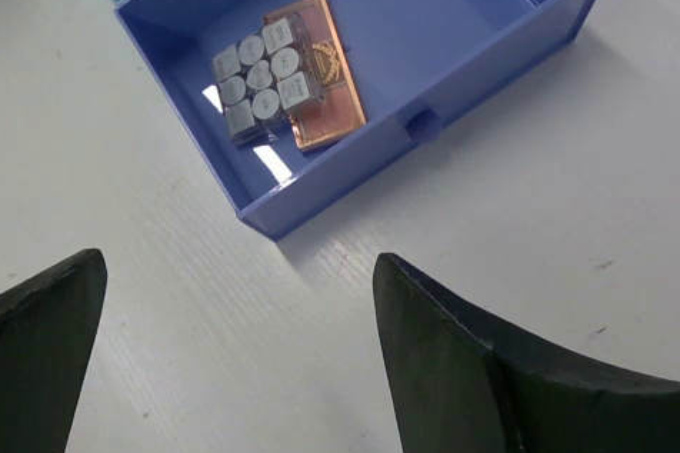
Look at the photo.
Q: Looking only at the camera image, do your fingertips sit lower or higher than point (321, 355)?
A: higher
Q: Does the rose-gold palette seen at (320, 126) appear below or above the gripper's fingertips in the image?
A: above
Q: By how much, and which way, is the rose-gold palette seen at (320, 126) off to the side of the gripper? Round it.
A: right: 4 centimetres
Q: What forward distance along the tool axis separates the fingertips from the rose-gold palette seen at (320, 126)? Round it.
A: approx. 18 centimetres
